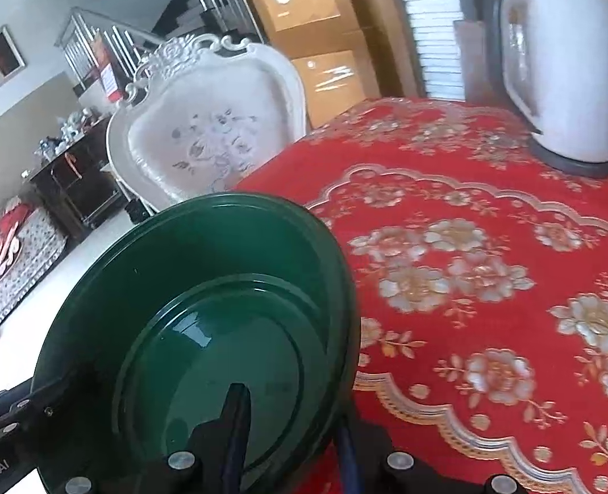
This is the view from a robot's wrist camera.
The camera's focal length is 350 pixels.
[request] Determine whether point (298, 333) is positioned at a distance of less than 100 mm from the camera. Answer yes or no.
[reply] no
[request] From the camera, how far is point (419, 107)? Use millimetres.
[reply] roughly 601 mm
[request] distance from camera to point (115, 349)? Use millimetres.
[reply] roughly 193 mm
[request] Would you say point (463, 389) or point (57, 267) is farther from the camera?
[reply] point (57, 267)
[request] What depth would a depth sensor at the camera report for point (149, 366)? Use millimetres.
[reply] roughly 197 mm
